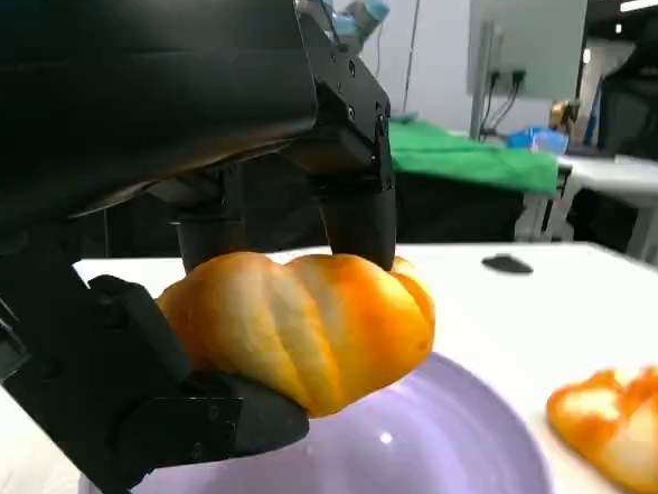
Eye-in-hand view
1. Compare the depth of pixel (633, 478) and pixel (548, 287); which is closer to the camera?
pixel (633, 478)
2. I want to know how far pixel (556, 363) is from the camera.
32.9 centimeters
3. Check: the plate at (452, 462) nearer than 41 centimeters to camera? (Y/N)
Y
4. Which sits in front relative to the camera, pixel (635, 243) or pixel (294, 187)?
pixel (294, 187)
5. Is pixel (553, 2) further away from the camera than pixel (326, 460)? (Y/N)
Y
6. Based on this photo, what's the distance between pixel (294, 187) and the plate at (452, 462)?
59.4 centimeters
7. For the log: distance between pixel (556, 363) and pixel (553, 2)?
108.1 centimeters
